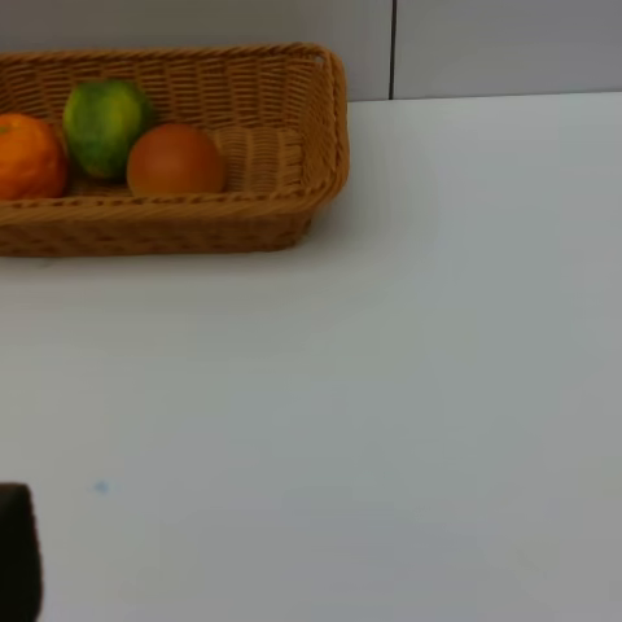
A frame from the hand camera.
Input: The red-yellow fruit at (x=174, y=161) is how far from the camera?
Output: 51.0 centimetres
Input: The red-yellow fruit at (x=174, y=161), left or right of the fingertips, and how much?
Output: 9.2 centimetres to the left
